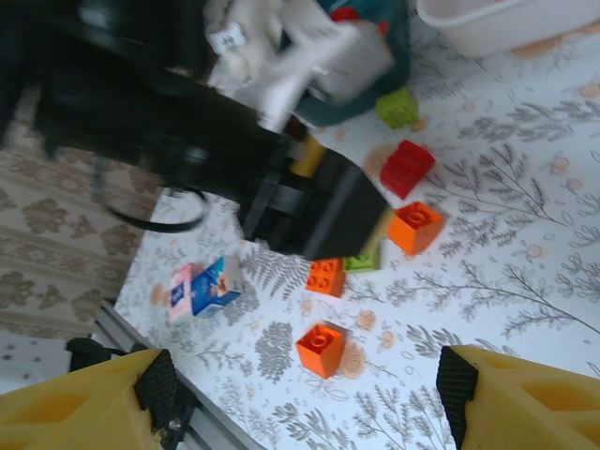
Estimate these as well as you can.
(1) Suppose the orange two-stud-wide brick at (415,225) gets flicked horizontally so it leaves the picture as soon as possible. Does it go right or left?
Solution: right
(2) If you convert top-origin pixel y to y-up coordinates using y' = height - y, which has the larger y', the orange cube at (325,276) or the green brick at (397,108)?
Solution: the green brick
(3) From the camera's view, if a tape measure were pulled out from the gripper to reach the green brick at (397,108), which way would it extend, right or left?
Solution: right
